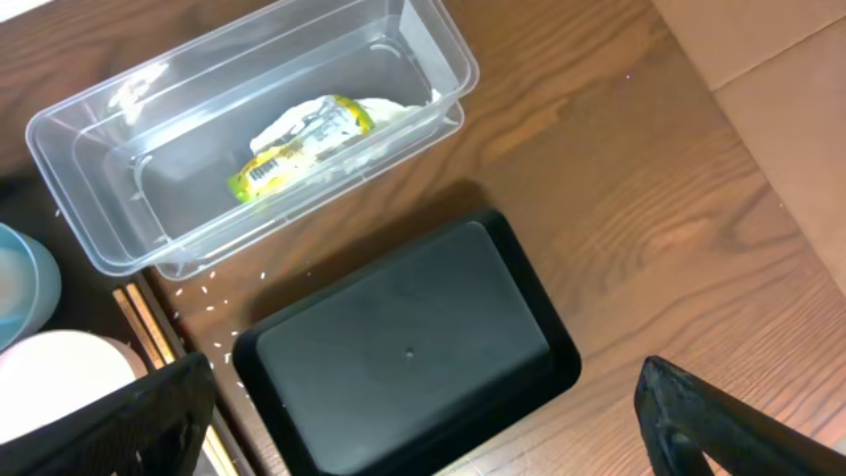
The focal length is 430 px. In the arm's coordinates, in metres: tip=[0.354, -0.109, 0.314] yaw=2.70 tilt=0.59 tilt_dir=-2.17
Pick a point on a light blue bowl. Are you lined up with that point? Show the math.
Light blue bowl: at (28, 316)
Going straight down, the gripper lands at: (383, 323)
Offset right in the picture ≈ -0.283 m
Offset up in the picture ≈ 0.005 m
Picture right, in the arm's axes = (cos(yaw), sin(yaw)) = (cos(2.70), sin(2.70)) = (-0.904, 0.427)
Picture up, in the arm's axes = (-sin(yaw), cos(yaw)) = (-0.427, -0.904)
Move = offset right × picture right + offset up × picture up = -0.283 × (-0.904, 0.427) + 0.005 × (-0.427, -0.904) = (0.254, -0.125) m
Goal = tip + move = (0.354, -0.109) + (0.254, -0.125) = (0.608, -0.234) m
Distance to move = √(0.254² + (-0.125)²) = 0.283 m
Lined up (within 0.02 m)? 0.283 ≥ 0.02, so no
